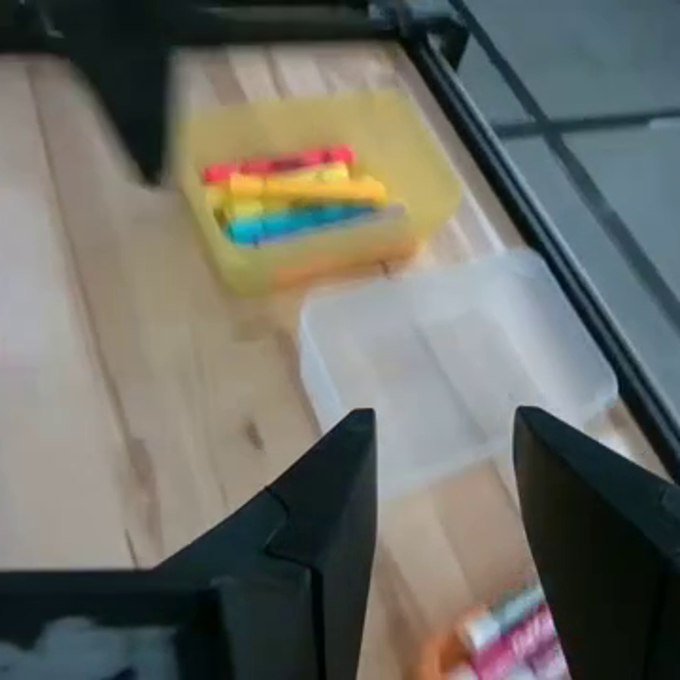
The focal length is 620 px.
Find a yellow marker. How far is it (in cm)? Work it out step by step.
Location: (361, 189)
Edges: (227, 186), (386, 191)
Size in the image = √((386 - 227)² + (191 - 186)²) = 159 px
Actual size ≈ 12.6 cm
Depth = focal length · actual size / size in the image = 620 · 12.6 / 159 = 49.1 cm
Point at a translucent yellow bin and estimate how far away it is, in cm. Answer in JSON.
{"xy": [371, 121], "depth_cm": 51.7}
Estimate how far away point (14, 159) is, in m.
0.443
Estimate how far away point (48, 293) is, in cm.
39.8
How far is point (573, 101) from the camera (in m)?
2.268
